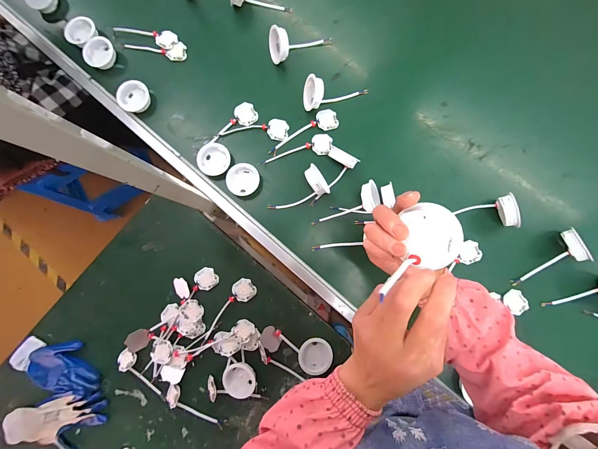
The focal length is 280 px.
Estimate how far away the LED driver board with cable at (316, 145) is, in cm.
63.5
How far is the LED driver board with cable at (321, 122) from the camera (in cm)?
64.3
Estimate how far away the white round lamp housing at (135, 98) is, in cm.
66.3
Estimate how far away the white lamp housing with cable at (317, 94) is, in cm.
61.5
